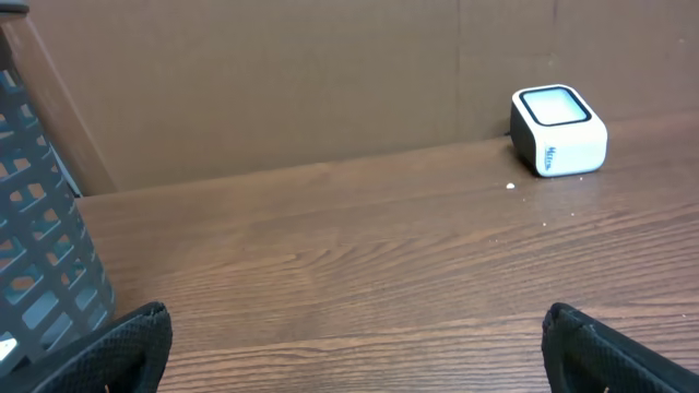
Quick one: depth of the surface at (193,18) (mm)?
543 mm.
What distance separates the cardboard wall near (273,76) from the camera (mm)?
584 mm.
What's the camera depth reading for the surface at (168,124) (mm)?
633 mm.
